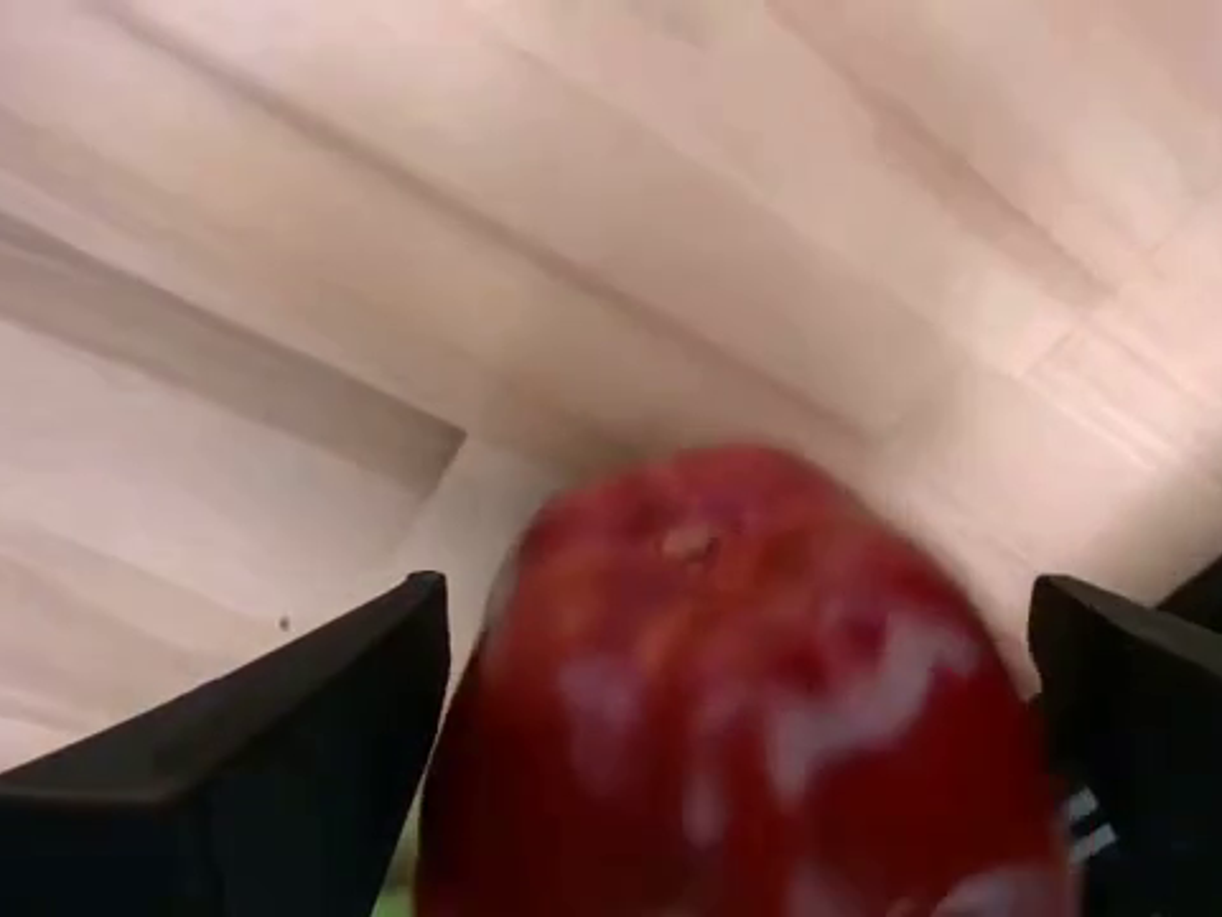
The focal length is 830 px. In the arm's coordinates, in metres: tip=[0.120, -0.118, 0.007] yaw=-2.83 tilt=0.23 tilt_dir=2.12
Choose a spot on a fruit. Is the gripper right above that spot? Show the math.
Fruit: pixel (742, 742)
Where the gripper would land: (754, 602)
Offset right in the image ≈ -0.006 m
Offset up in the image ≈ 0.013 m, after correcting for the viewing angle (in raw pixels, the point is below the landing spot)
Image right, in the arm's axes = (cos(yaw), sin(yaw)) = (cos(-2.83), sin(-2.83)) = (-0.952, -0.307)
Image up, in the arm's axes = (-sin(yaw), cos(yaw)) = (0.307, -0.952)
Move = offset right · image right + offset up · image up = -0.006 · (-0.952, -0.307) + 0.013 · (0.307, -0.952) = (0.010, -0.011) m
Target = tip + move = (0.120, -0.118) + (0.010, -0.011) = (0.130, -0.129) m
Distance to move = √(0.010² + (-0.011)²) = 0.015 m
Lined up (within 0.02 m)? 0.015 < 0.02, so yes
